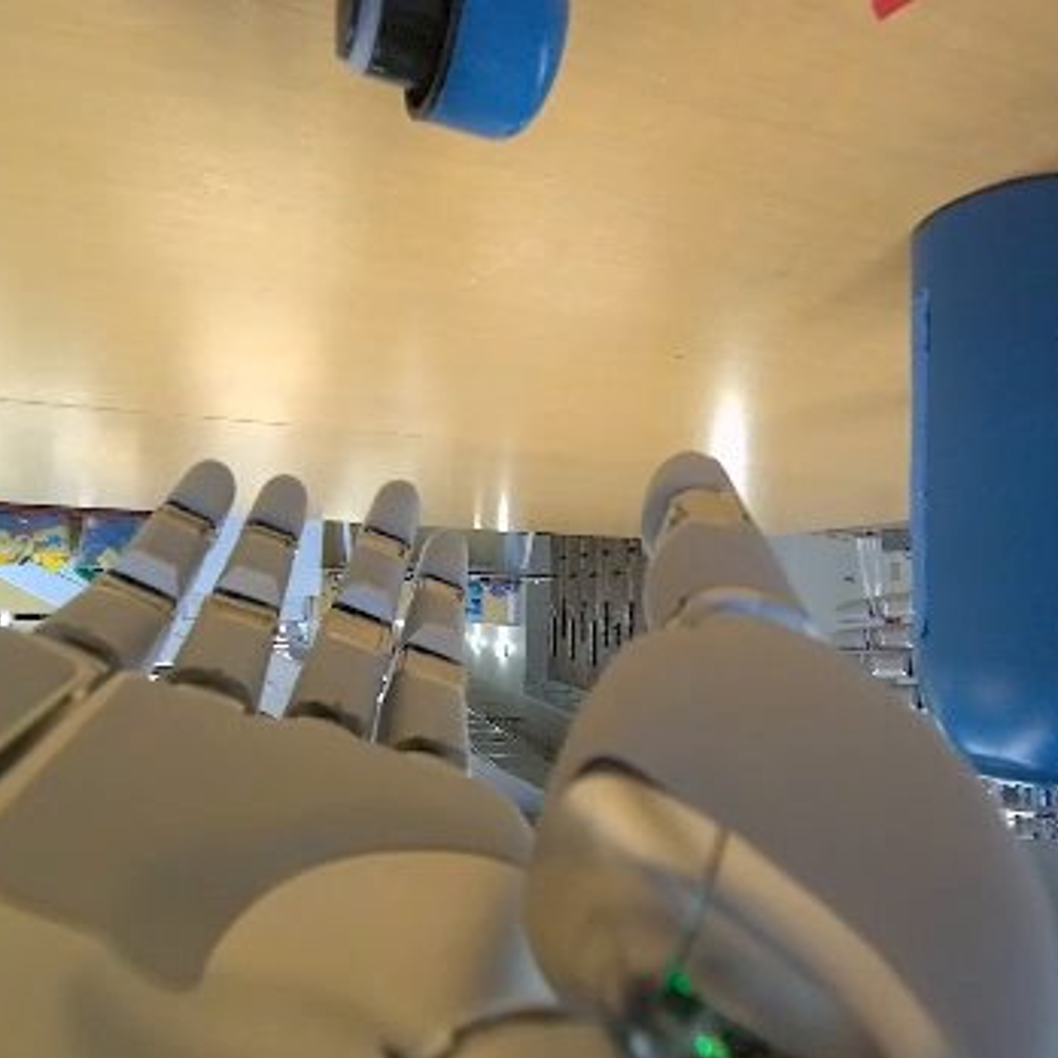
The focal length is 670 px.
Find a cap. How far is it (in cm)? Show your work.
Location: (448, 59)
Edge pixels: (351, 69), (557, 69)
Span in pixels = 557 − 351 = 206 px
Actual span ≈ 4.9 cm
Distance from the camera = focal length × actual span / span in pixels = 670 × 4.9 / 206 = 15.9 cm
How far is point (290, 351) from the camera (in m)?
0.44
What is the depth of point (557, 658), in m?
6.23
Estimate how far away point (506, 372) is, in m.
0.47
